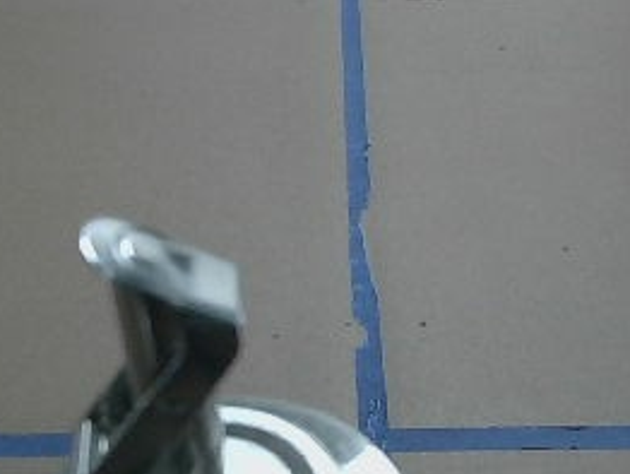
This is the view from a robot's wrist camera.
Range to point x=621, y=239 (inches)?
around 17.8 in
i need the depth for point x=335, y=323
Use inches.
around 16.3 in
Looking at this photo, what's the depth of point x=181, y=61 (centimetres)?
around 57.6 cm
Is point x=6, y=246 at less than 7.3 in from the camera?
no
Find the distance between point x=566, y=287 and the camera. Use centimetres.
around 43.0 cm
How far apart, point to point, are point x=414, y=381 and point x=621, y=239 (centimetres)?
around 11.8 cm
